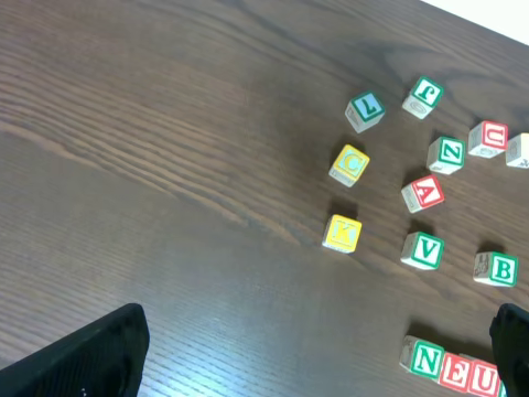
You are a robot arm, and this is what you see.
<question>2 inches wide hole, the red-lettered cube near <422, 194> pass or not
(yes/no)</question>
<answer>Yes</answer>
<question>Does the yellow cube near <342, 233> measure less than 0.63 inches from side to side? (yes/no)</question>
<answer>No</answer>
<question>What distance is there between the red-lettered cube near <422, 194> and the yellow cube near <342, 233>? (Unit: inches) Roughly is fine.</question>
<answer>4 inches</answer>
